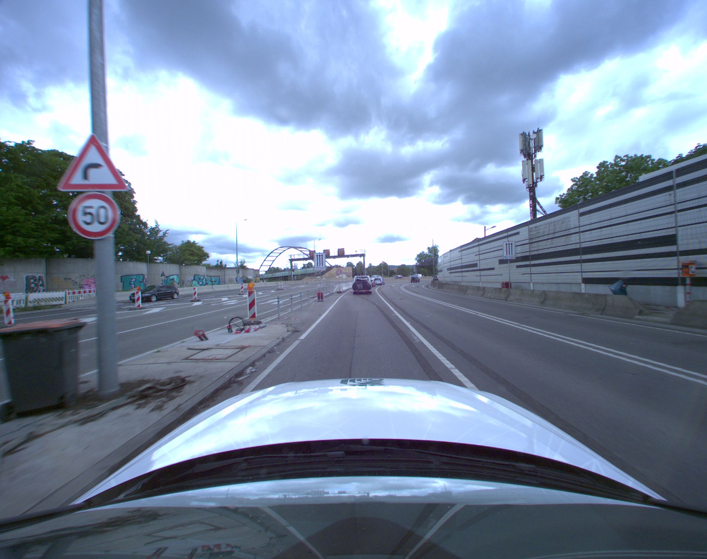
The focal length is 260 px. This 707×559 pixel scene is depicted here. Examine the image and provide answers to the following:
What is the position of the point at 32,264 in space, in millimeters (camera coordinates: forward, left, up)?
(23484, 28925, 1141)

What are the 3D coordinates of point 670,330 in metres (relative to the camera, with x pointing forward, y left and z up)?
(7.45, -8.80, -1.45)

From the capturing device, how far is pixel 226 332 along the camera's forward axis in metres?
8.13

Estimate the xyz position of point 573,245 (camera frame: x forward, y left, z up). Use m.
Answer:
(13.74, -11.19, 1.66)

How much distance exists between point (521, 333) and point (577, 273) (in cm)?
923

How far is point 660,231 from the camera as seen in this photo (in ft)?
31.9

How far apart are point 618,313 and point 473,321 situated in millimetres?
5685

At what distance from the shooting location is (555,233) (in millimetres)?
14951

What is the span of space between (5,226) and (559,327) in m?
37.0

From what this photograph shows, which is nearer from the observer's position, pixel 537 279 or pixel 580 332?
pixel 580 332

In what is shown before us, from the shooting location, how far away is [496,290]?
19.3 metres

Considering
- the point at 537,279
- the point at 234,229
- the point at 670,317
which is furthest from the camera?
the point at 234,229

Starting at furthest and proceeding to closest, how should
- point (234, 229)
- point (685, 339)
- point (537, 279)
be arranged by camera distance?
point (234, 229), point (537, 279), point (685, 339)

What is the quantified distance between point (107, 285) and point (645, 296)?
146 feet

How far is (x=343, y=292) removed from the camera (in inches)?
1227

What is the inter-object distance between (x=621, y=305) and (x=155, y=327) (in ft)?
57.1

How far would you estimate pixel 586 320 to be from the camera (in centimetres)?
945

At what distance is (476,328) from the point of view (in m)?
8.10

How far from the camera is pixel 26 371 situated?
3.03 meters

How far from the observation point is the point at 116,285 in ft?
100

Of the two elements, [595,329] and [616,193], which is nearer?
[595,329]

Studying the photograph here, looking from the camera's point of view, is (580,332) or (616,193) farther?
(616,193)

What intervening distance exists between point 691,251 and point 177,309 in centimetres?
2389
